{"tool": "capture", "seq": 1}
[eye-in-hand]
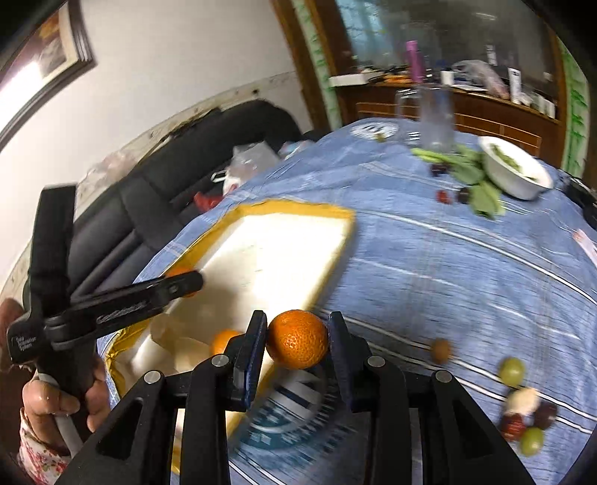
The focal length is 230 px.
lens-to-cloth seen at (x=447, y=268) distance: 0.200 meters.
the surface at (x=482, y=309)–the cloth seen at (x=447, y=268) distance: 0.059 meters.
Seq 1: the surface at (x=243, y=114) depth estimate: 1.039 meters.
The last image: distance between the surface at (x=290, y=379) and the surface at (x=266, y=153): 0.787 meters.
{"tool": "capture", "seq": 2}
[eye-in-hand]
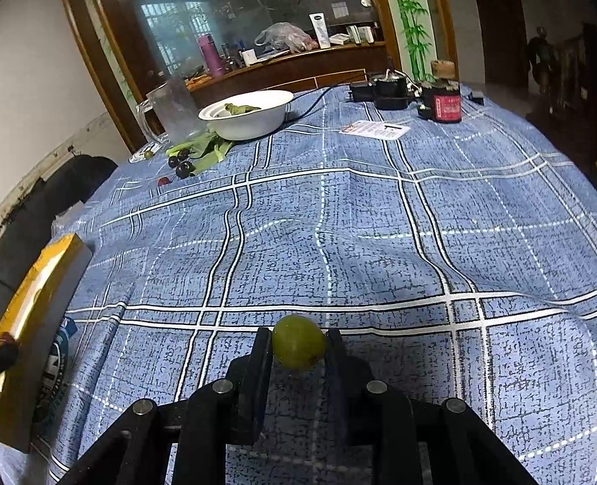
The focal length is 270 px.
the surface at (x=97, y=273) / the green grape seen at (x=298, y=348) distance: 0.285 meters.
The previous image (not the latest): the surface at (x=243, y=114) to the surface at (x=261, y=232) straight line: 1.051 meters.
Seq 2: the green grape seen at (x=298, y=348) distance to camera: 0.107 meters.
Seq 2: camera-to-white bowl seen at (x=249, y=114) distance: 0.330 meters.
